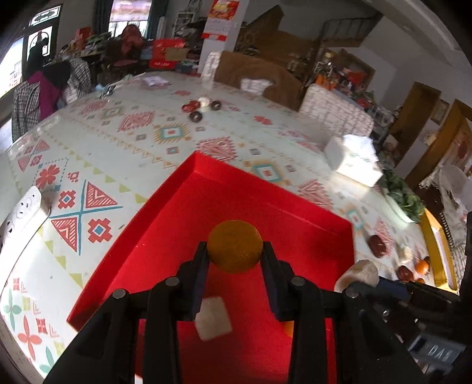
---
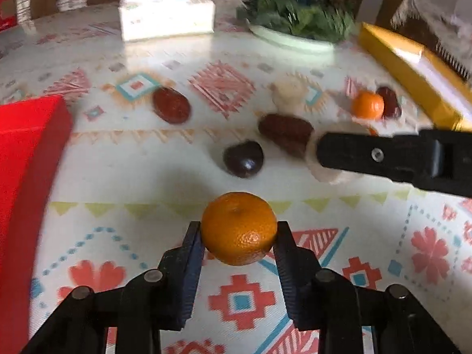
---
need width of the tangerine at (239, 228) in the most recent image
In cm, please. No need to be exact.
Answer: 4cm
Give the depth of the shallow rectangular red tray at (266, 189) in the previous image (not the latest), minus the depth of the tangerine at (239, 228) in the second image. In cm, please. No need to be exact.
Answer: 12cm
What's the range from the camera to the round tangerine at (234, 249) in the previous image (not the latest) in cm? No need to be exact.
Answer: 10cm
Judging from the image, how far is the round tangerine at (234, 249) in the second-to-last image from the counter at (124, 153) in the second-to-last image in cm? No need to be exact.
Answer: 24cm
